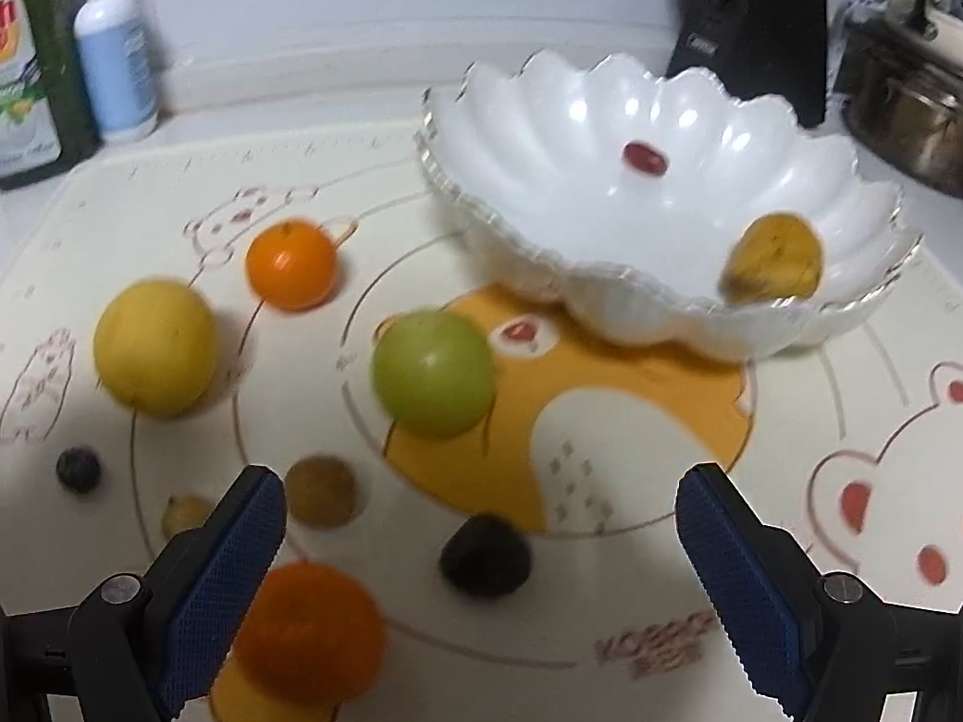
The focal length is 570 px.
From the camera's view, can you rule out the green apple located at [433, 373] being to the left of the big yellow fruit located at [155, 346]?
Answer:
yes
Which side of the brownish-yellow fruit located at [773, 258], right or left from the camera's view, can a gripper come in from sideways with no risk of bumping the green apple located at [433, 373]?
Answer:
right
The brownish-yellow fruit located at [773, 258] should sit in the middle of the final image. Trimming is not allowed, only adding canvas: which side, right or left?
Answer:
right
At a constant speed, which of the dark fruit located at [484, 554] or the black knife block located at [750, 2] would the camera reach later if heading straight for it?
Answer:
the black knife block
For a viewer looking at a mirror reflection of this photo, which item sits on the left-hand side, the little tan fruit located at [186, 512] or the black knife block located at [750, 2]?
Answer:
the black knife block
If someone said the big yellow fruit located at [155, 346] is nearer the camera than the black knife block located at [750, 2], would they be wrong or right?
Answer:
right
